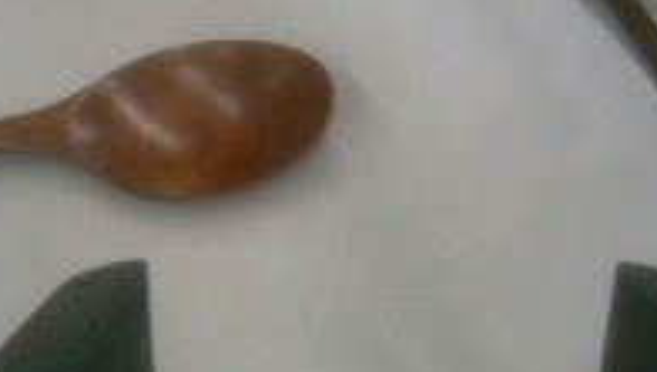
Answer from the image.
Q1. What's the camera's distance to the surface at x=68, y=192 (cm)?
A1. 18.9cm

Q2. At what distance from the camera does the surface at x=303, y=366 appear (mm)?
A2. 173mm

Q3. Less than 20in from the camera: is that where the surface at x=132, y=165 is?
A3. Yes

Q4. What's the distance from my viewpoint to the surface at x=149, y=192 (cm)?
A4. 17.7cm

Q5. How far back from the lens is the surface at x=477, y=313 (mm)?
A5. 176mm

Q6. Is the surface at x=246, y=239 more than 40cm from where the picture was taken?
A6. No

